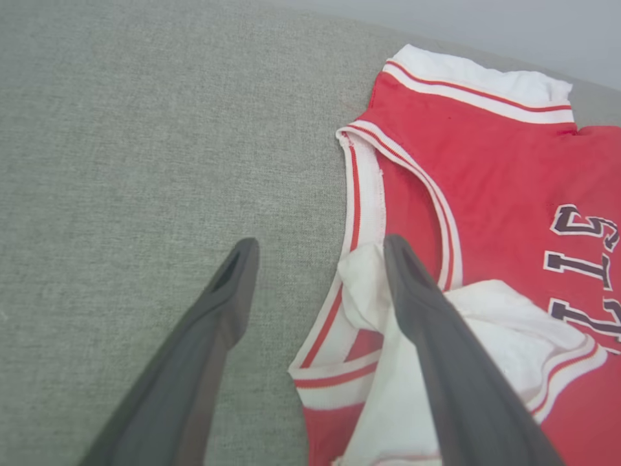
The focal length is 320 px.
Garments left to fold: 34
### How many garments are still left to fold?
There are 34 garments left to fold.

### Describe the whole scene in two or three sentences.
A red jersey with white trim and dark, white-edged lettering lies crumpled on a grey surface that looks like fabric. Some white cloth is folded out over it. Two dark gripper fingers reach in from the bottom of the view.

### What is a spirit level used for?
A spirit level is used to check whether a surface is level or upright.

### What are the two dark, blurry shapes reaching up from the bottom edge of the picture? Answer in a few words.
The gripper's two fingers

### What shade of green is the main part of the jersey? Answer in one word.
Red

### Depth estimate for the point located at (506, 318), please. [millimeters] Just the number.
157

